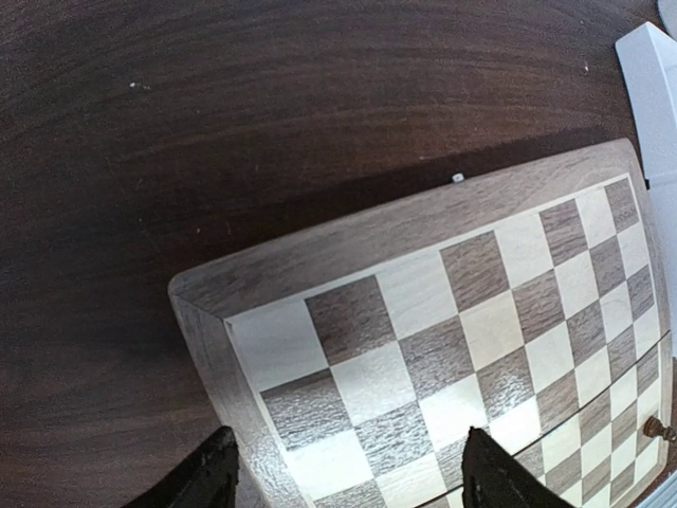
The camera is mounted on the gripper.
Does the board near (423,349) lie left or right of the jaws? From the hand's current position, the board near (423,349) is to the right.
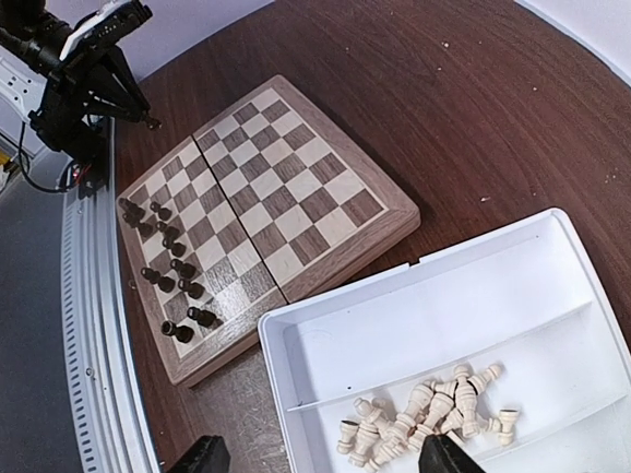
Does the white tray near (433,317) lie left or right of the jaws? From the hand's current position, the white tray near (433,317) is to the right.
